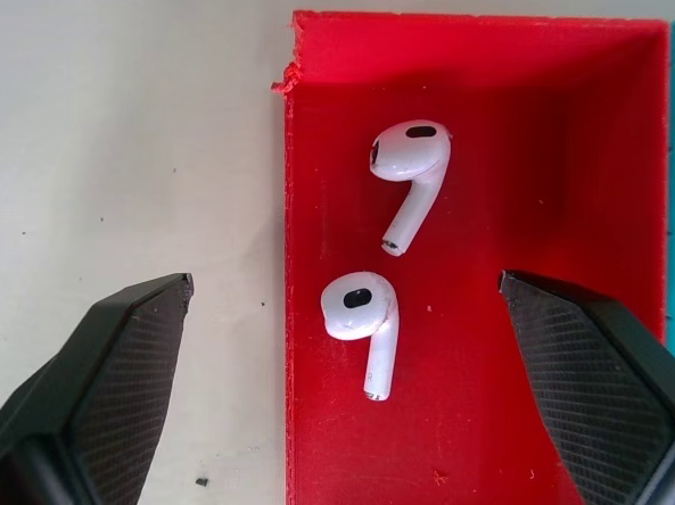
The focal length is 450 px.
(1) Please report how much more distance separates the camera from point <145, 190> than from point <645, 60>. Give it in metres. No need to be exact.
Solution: 0.03
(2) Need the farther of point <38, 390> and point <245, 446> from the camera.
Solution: point <245, 446>
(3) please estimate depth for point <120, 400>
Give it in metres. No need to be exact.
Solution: 0.07
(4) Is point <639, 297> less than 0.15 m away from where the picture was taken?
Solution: yes
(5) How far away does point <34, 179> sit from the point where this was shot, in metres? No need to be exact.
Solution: 0.12
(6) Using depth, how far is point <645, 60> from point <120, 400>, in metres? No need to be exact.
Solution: 0.12
